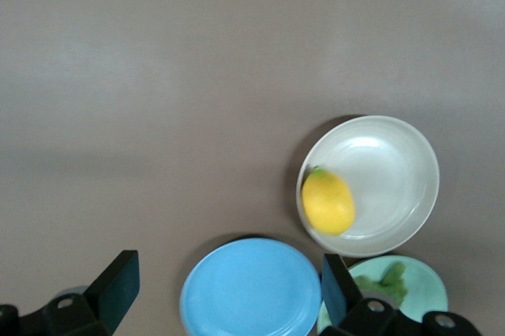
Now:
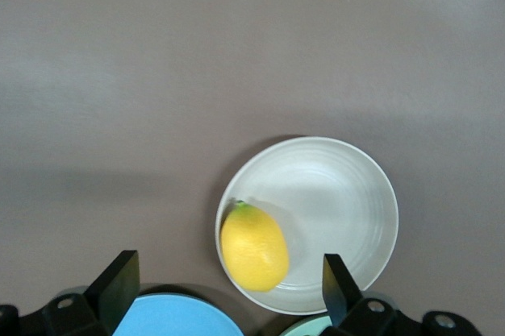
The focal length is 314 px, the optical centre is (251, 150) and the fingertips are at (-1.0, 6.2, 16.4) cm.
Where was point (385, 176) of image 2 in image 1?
[429, 147]
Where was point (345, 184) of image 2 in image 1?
[397, 154]
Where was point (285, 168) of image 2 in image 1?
[349, 141]
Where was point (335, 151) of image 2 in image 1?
[389, 127]
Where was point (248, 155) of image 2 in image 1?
[319, 131]
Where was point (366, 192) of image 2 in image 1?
[412, 160]
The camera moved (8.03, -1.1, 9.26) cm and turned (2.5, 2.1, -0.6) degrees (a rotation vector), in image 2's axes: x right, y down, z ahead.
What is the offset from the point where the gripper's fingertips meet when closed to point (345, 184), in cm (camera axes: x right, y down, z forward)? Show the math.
Match in image 1: (397, 154)
Lens distortion: small
With the camera's turn undone = (397, 154) rotated by (-2.5, -2.1, 0.6) degrees = (383, 169)
Disparity in x = 383 - 345 = 38 px
Pixels from centre = 383 - 251 = 132 px
Depth = (focal length × move right - pixels from centre × move ahead) / disparity = (314 × 8.03 - 132 × 9.26) / 38 = (2521.42 - 1222.32) / 38 = 1299.1 / 38 = 34.2 cm
Right of the camera ≈ 10.4 cm
Down from the camera ≈ 3.7 cm
Offset = (right, down, depth) - fingertips = (10.4, 3.7, 34.2) - (-1.0, 6.2, 16.4) = (11.4, -2.5, 17.8) cm
Between the fingers? no
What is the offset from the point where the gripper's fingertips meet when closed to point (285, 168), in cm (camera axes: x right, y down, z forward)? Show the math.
Match in image 1: (349, 141)
Lens distortion: small
With the camera's turn undone = (349, 141) rotated by (-2.5, -2.1, 0.6) degrees = (337, 156)
Disparity in x = 337 - 285 = 52 px
Pixels from centre = 337 - 251 = 86 px
Depth = (focal length × move right - pixels from centre × move ahead) / disparity = (314 × 8.03 - 86 × 9.26) / 52 = (2521.42 - 796.36) / 52 = 1725.06 / 52 = 33.2 cm
Right of the camera = (x - centre x) × depth / focal length = (285 - 251) × 33.2 / 314 = 3.6 cm
Down from the camera = (y - centre y) × depth / focal length = (168 - 150) × 33.2 / 314 = 1.9 cm
Offset = (right, down, depth) - fingertips = (3.6, 1.9, 33.2) - (-1.0, 6.2, 16.4) = (4.6, -4.3, 16.8) cm
Between the fingers? no
